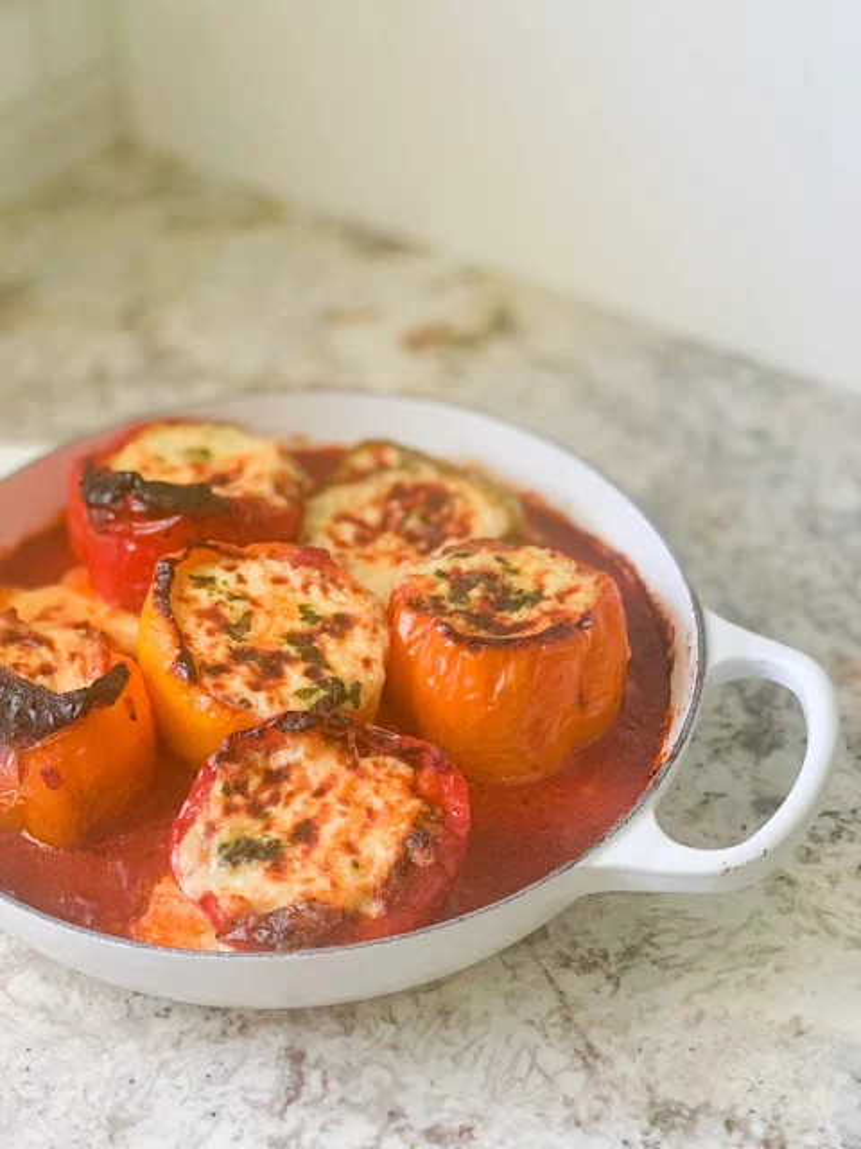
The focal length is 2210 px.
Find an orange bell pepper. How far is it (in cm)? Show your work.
Position in the image: (253, 645)
Opposite edges: (140, 666), (384, 622)
Apparent span = √((384 - 140)² + (666 - 622)²) = 248 px
Physical span ≈ 7.1 cm
Depth = focal length · physical span / apparent span = 2210 · 7.1 / 248 = 63.3 cm
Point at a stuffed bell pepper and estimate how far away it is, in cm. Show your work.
Position in the image: (321, 833)
Opposite edges: (171, 855), (469, 812)
Apparent span = √((469 - 171)² + (855 - 812)²) = 301 px
Physical span ≈ 8.2 cm
Depth = focal length · physical span / apparent span = 2210 · 8.2 / 301 = 60.2 cm
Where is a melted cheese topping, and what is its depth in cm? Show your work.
Position in the image: (300, 828)
Opposite edges: (174, 862), (418, 798)
Apparent span = √((418 - 174)² + (862 - 798)²) = 252 px
Physical span ≈ 6.9 cm
Depth = focal length · physical span / apparent span = 2210 · 6.9 / 252 = 60.5 cm
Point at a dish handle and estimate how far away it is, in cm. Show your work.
Position in the image: (779, 833)
Opposite edges: (660, 891), (811, 661)
Apparent span = √((811 - 660)² + (891 - 661)²) = 275 px
Physical span ≈ 7.4 cm
Depth = focal length · physical span / apparent span = 2210 · 7.4 / 275 = 59.5 cm
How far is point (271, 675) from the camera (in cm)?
63.3
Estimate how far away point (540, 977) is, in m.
0.640
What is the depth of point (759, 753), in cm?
71.6
